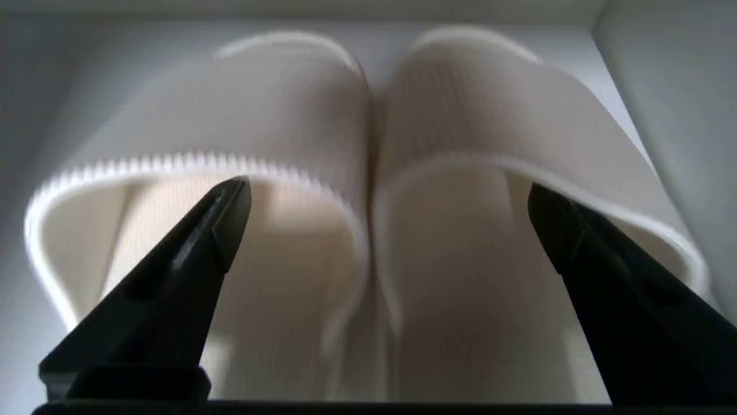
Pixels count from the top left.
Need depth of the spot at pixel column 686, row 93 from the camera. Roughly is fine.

152 mm.

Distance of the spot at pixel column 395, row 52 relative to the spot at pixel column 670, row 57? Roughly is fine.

122 mm.

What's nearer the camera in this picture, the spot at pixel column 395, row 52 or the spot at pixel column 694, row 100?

The spot at pixel column 694, row 100.

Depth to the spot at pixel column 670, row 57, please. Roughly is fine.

160 mm.

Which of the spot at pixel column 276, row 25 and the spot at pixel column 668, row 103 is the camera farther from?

The spot at pixel column 276, row 25.

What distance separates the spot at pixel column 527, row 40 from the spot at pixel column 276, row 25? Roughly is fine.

136 mm.

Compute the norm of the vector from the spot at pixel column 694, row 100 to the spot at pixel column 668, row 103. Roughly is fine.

11 mm.

